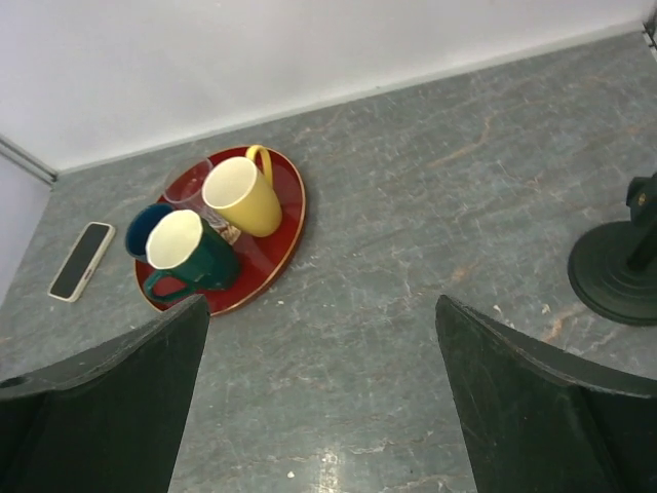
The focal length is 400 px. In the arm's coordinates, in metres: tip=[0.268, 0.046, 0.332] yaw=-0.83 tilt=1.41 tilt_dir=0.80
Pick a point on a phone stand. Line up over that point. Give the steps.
Phone stand: pixel (612, 269)
Going straight down, the gripper lands at: (437, 415)
Gap right in the picture ≈ 0.192 m
Gap up in the picture ≈ 0.121 m
Picture right, in the arm's axes = (cos(yaw), sin(yaw)) = (cos(-0.83), sin(-0.83)) = (0.675, -0.738)
Picture up, in the arm's axes = (-sin(yaw), cos(yaw)) = (0.738, 0.675)
Move = gap right × picture right + gap up × picture up = 0.192 × (0.675, -0.738) + 0.121 × (0.738, 0.675) = (0.219, -0.060) m
Goal = tip + move = (0.268, 0.046) + (0.219, -0.060) = (0.487, -0.014) m
Length of the move = √(0.219² + (-0.060)²) = 0.227 m
Lined up to begin with (within 0.02 m)? 0.227 ≥ 0.02, so no
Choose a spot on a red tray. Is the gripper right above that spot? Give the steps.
Red tray: pixel (265, 257)
Going straight down, the gripper lands at: (437, 415)
Gap right in the picture ≈ -0.208 m
Gap up in the picture ≈ 0.221 m
Picture right, in the arm's axes = (cos(yaw), sin(yaw)) = (cos(-0.83), sin(-0.83)) = (0.675, -0.738)
Picture up, in the arm's axes = (-sin(yaw), cos(yaw)) = (0.738, 0.675)
Move = gap right × picture right + gap up × picture up = -0.208 × (0.675, -0.738) + 0.221 × (0.738, 0.675) = (0.023, 0.303) m
Goal = tip + move = (0.268, 0.046) + (0.023, 0.303) = (0.291, 0.349) m
Length of the move = √(0.023² + 0.303²) = 0.304 m
Lined up (within 0.02 m)? 0.304 ≥ 0.02, so no
